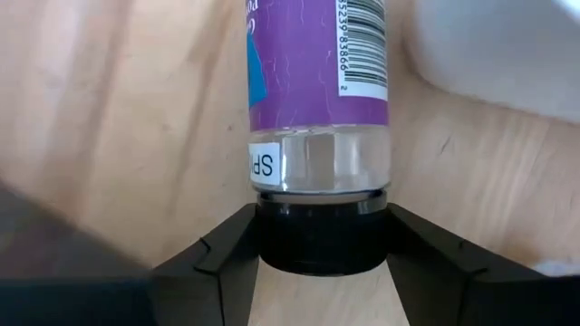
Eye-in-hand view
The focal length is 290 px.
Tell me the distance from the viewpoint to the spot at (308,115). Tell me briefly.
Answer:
8.3 cm.
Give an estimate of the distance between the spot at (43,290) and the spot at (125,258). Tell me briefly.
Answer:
12.1 cm
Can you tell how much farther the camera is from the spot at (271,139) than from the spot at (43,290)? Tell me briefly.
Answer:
by 5.3 cm
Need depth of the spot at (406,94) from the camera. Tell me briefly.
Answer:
12.1 cm or so.
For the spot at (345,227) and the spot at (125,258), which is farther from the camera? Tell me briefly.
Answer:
Farther: the spot at (125,258)
